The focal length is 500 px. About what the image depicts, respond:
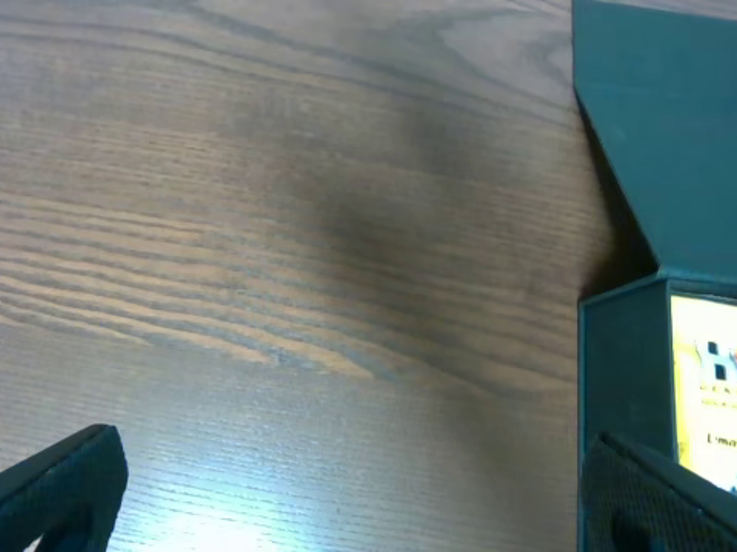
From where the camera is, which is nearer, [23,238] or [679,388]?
[679,388]

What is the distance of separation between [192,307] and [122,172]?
10.3 cm

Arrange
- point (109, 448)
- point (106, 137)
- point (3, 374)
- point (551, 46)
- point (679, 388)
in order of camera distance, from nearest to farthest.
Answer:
point (109, 448)
point (679, 388)
point (3, 374)
point (106, 137)
point (551, 46)

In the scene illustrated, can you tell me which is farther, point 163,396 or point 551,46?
point 551,46

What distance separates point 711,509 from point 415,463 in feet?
0.81

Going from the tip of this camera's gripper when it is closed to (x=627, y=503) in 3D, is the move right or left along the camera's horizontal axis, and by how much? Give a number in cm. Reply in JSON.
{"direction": "right", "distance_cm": 4.6}

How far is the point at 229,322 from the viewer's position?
30.4cm

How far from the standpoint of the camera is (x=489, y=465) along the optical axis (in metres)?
0.30

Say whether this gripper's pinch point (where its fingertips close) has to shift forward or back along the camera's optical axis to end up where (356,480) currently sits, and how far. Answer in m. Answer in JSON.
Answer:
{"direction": "forward", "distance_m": 0.195}

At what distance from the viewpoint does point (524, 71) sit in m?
0.37

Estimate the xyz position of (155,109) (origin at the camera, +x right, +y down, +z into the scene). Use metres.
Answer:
(-0.145, -0.113, 0.332)

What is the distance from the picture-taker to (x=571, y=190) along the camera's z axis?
35.1 centimetres

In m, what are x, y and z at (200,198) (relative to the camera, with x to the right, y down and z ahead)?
(-0.110, -0.051, 0.321)

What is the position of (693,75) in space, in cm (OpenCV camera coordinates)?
(24.5, -15.1, 38.2)

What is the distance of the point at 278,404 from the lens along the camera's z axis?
0.970 ft

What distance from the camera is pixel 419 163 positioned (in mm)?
343

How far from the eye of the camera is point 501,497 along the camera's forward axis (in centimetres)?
29.7

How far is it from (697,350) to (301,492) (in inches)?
8.80

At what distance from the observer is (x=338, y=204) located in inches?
12.99

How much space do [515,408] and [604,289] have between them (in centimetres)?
10.2

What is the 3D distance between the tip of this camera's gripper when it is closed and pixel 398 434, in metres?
0.21

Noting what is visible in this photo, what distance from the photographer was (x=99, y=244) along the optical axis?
307mm

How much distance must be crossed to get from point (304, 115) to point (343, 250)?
0.10 meters

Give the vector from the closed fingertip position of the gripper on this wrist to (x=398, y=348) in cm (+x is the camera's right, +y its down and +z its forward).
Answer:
(2.3, 1.1, 21.6)

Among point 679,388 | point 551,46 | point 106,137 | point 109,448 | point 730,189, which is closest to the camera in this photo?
point 109,448

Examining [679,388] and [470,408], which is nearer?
[679,388]

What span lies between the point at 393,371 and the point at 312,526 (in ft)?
0.33
